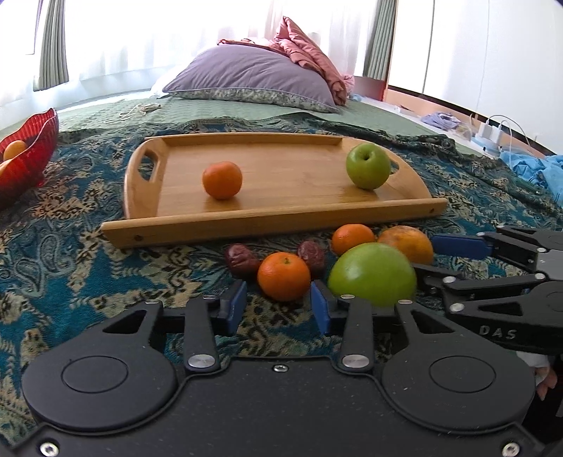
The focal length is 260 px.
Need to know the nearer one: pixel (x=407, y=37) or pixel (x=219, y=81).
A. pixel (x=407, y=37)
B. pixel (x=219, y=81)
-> B.
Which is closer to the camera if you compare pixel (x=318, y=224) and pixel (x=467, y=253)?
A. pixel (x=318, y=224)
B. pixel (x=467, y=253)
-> B.
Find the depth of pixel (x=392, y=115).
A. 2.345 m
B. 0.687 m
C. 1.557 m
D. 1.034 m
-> D.
